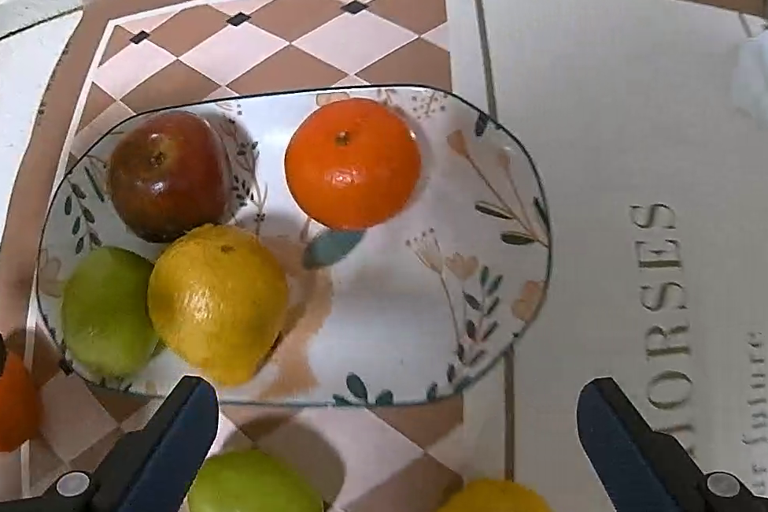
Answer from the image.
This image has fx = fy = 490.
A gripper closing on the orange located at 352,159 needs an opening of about 5.9 cm.
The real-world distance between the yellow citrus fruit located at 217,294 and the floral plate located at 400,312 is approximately 8.7 cm.
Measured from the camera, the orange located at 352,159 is 20.2 cm away.
